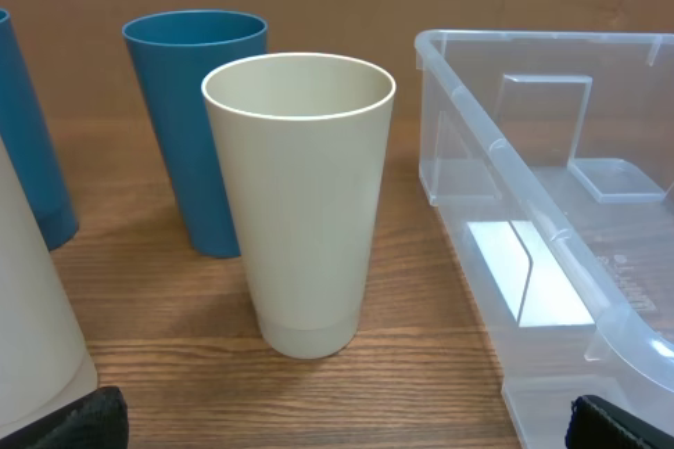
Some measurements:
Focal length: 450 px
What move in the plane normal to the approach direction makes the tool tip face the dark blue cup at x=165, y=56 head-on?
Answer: Left 10.7 cm, then up 6.0 cm.
